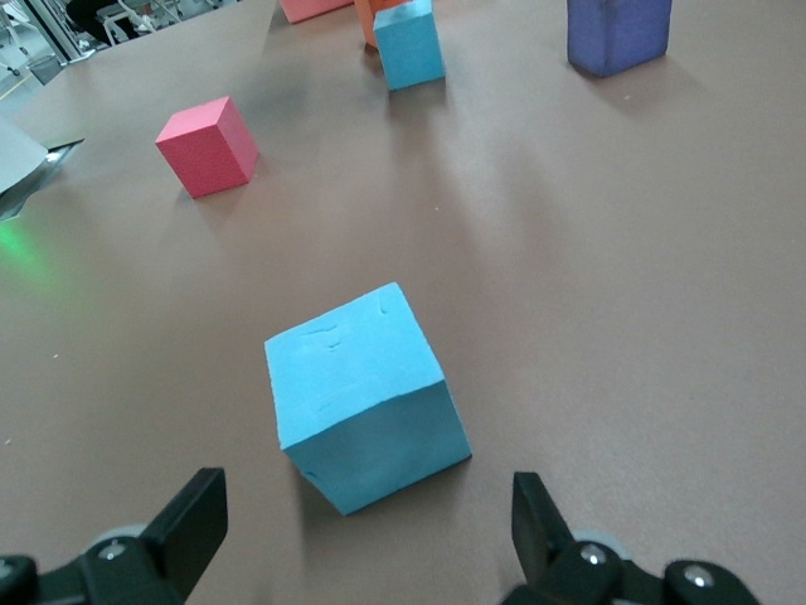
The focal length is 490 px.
In the approach direction, what's the distance between the fingertips and the blue block at pixel [613, 34], in m? Leave out the unit. 0.25
gap between jaw tips and the resting block at pixel [368, 419], in m? Leave out the unit. 0.02
how far is the blue block at pixel [613, 34] off the gripper centerline, left or right, in m? right: 0.18
Based on the hand-eye camera, up or down to aim at the blue block at pixel [613, 34]? up
